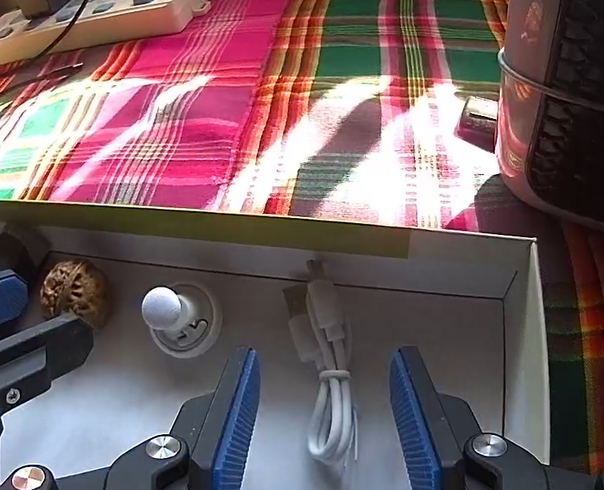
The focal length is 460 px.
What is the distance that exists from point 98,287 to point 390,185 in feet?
0.398

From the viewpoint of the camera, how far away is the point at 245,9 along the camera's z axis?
308 millimetres

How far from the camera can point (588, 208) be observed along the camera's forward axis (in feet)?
0.469

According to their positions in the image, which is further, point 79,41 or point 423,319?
point 79,41

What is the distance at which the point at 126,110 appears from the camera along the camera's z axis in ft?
0.804

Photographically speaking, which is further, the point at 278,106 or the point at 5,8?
the point at 5,8

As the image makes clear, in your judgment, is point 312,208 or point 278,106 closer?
point 312,208

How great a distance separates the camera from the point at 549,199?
0.150 meters

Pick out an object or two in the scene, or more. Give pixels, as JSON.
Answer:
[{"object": "coiled white USB cable", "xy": [331, 378]}]

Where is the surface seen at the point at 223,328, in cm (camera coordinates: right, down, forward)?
(-2.7, 2.9, 15.5)

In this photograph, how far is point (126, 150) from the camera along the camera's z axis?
222mm

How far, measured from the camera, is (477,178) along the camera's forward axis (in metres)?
0.182

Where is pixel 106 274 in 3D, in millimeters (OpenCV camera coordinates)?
(-79, 12, 174)

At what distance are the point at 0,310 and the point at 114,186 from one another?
85mm

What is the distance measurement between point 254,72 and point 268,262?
14.5 centimetres

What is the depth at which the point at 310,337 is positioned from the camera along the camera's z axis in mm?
144

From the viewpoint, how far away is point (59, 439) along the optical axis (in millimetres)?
137

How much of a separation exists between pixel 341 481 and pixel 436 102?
0.180 metres
